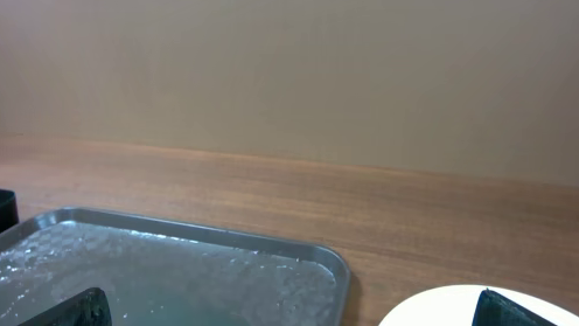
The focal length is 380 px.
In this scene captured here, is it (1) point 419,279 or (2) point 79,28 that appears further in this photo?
(2) point 79,28

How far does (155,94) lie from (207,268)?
1.343 feet

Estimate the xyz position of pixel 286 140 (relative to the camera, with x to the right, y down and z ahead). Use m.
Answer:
(-0.005, -0.038, 0.652)

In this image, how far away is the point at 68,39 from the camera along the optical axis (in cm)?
69.8

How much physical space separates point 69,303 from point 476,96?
0.567 meters

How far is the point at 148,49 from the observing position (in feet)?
2.160

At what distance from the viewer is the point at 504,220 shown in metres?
0.471

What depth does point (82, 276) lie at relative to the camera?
1.270 feet

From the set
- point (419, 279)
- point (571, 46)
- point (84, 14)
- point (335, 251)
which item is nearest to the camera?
point (419, 279)

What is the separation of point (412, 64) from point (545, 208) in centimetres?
26.2

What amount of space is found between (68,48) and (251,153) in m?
0.398

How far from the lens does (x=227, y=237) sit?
432 millimetres

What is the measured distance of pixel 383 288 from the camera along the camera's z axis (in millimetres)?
365

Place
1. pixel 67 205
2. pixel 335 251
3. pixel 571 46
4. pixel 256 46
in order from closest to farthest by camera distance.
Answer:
1. pixel 335 251
2. pixel 571 46
3. pixel 67 205
4. pixel 256 46

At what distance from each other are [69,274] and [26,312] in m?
0.054

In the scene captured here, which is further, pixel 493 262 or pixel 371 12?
pixel 371 12

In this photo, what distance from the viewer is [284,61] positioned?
1.959ft

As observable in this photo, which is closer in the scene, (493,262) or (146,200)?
(493,262)

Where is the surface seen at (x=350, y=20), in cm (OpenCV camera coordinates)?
(8.8, -20.4, 54.4)

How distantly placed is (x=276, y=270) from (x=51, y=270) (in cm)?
23.7

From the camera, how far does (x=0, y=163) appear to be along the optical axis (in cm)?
68.2

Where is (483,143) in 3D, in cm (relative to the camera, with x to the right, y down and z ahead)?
(28.9, -2.9, 55.9)

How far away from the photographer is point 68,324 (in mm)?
77
